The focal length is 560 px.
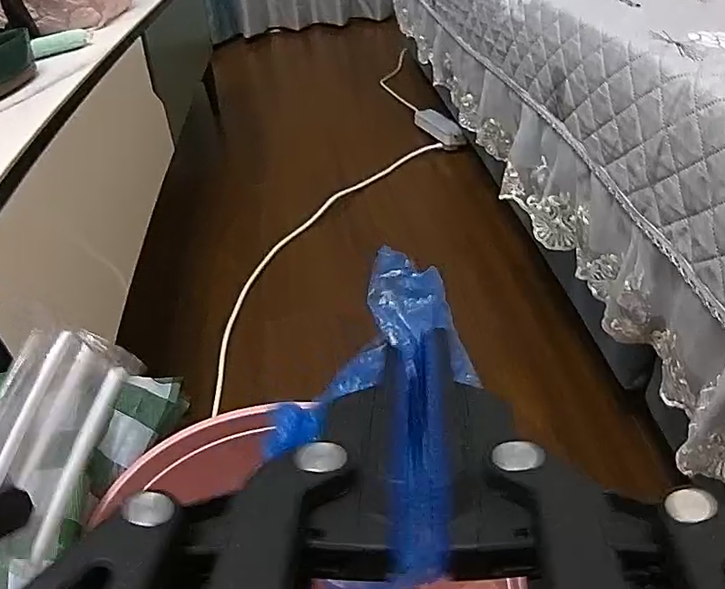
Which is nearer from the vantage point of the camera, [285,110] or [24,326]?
[24,326]

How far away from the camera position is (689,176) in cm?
36.4

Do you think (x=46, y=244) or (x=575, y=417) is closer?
(x=46, y=244)

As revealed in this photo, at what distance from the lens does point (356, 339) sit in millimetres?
765

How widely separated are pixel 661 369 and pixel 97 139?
2.110 ft

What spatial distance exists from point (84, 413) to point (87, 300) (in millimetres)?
212

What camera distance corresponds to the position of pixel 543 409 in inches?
25.17

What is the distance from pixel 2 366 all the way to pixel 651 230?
52.4 cm

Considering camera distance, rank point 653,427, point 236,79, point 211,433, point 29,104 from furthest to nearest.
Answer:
point 236,79 → point 653,427 → point 29,104 → point 211,433

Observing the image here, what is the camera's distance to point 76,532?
0.840ft

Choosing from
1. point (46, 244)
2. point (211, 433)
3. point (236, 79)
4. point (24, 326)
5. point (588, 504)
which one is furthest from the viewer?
point (236, 79)

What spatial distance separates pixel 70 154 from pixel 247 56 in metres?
1.483

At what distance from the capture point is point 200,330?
801 mm

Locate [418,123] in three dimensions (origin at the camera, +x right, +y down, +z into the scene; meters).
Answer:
(0.125, -0.383, 1.209)

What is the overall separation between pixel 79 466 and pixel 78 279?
24.8cm

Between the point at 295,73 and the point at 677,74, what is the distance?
1423mm

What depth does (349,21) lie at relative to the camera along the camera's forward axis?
197.8cm

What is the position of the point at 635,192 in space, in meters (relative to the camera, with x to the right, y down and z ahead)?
(0.239, -0.085, 0.442)

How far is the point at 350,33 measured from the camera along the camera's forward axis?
1.861 metres

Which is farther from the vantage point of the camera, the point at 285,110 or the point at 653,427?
the point at 285,110

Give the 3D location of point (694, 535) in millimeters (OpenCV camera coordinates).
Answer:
(43, 34, 60)

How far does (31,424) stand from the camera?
304 millimetres

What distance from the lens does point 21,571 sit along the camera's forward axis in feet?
0.746
